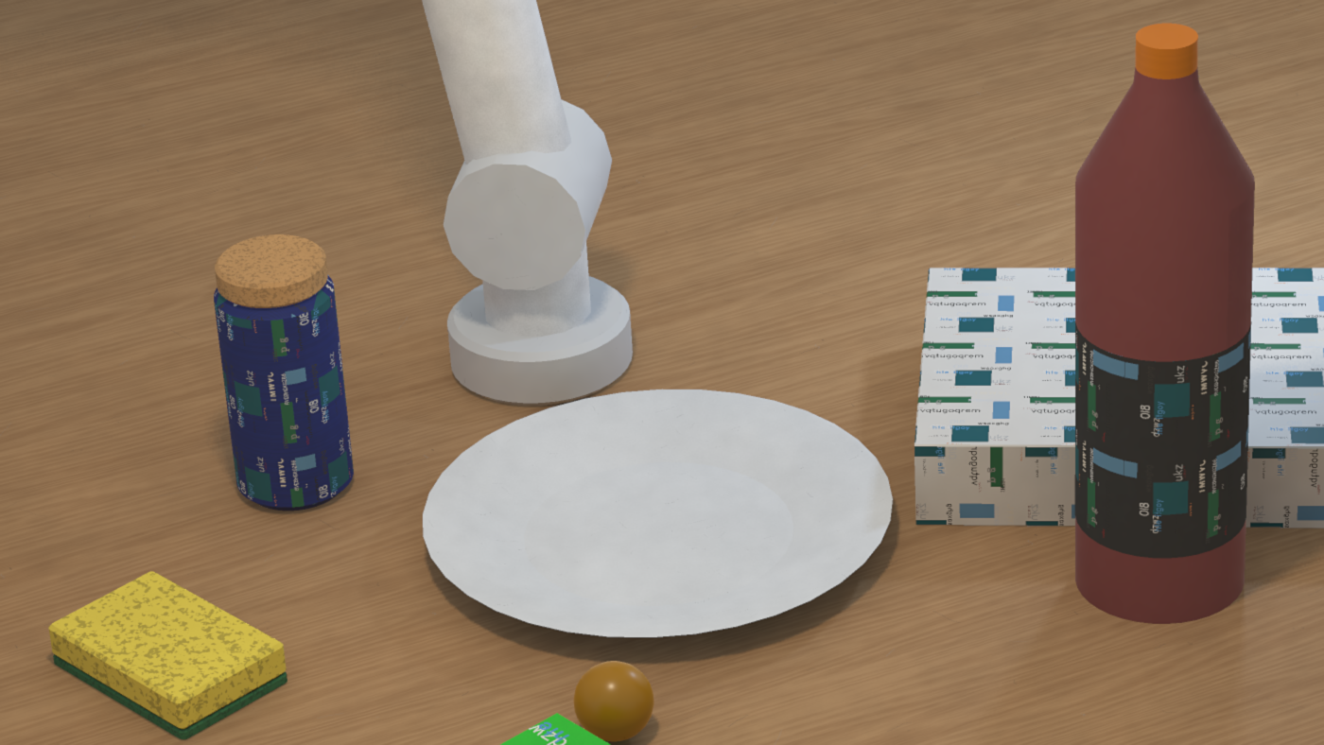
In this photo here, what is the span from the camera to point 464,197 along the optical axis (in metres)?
2.167

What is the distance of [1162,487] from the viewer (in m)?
1.953

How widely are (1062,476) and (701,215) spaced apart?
0.428 meters

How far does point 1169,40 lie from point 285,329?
0.507 m

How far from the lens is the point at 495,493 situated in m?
2.118

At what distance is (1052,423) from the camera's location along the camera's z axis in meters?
2.076

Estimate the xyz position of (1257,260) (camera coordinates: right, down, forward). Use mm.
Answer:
(357, -67, 2328)

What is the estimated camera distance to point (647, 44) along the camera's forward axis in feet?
8.659

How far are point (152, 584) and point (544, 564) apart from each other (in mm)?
207

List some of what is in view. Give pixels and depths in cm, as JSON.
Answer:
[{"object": "bottle", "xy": [1162, 347], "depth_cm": 191.4}, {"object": "sponge", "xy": [168, 654], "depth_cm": 197.2}]

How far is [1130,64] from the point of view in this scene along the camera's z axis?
257.3 cm

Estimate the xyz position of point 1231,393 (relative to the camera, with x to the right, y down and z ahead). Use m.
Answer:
(0.285, 0.011, 1.941)

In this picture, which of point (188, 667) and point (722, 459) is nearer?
point (188, 667)

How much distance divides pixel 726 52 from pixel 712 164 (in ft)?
0.548

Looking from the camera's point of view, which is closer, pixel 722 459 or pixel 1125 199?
pixel 1125 199

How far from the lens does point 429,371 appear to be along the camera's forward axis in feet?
7.426

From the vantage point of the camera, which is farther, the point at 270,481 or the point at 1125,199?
the point at 270,481

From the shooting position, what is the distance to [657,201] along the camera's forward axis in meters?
2.436
